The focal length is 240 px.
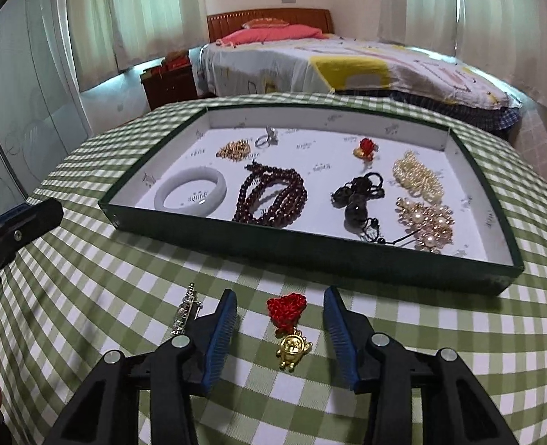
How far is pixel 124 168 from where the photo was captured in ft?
0.941

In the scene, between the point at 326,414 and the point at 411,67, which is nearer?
the point at 326,414

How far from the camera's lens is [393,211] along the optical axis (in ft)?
0.572

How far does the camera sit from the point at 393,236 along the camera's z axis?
158 millimetres

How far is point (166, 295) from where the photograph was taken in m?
0.143

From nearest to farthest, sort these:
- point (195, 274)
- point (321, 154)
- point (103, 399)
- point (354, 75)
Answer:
point (103, 399) < point (195, 274) < point (321, 154) < point (354, 75)

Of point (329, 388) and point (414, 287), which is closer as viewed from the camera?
point (329, 388)

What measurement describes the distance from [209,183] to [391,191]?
0.168 meters

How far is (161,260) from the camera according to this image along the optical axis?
16.4 cm

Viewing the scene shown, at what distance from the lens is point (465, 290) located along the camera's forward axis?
0.115 meters

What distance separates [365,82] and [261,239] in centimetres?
54.0

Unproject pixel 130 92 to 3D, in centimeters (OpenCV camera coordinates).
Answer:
(-143.9, -132.5, 183.2)

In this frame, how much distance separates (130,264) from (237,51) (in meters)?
1.096

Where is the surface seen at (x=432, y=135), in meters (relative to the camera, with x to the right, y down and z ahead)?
(0.194, -0.110, 0.234)

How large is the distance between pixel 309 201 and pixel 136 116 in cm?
260.5

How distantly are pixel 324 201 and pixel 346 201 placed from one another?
0.70 inches

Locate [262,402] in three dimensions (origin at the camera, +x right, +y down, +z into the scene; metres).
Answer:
(-0.006, 0.088, 0.094)

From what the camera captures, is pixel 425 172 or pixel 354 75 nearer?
pixel 425 172

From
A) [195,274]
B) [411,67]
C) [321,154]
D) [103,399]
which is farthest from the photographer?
[411,67]

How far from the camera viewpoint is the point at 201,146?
285mm

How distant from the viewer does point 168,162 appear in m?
0.254

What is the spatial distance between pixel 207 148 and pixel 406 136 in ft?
0.803

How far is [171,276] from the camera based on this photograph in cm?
15.3
